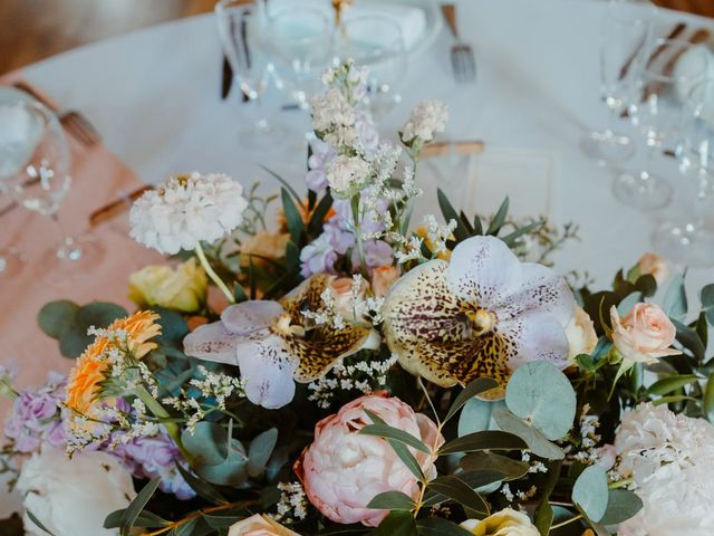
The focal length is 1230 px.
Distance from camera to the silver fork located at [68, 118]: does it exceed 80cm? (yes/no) Yes.
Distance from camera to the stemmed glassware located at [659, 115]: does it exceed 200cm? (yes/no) No.
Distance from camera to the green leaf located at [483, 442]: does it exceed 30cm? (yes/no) Yes.
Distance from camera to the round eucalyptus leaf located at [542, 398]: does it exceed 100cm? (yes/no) No.
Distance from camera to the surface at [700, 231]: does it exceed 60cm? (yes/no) Yes.
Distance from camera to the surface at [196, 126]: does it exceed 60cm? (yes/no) Yes.
